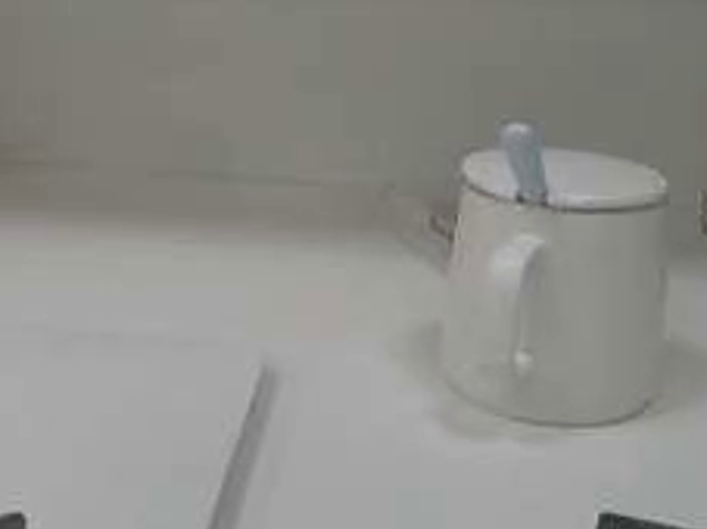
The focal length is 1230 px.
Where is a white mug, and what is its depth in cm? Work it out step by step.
Position in the image: (552, 278)
Opposite edges: (549, 421), (561, 150)
Span in the image = √((561 - 549)² + (421 - 150)²) = 271 px
True span ≈ 11.2 cm
Depth = focal length · true span / span in the image = 1230 · 11.2 / 271 = 50.8 cm
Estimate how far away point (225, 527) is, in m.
0.416
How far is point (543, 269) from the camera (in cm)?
47.4
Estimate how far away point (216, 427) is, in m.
0.457
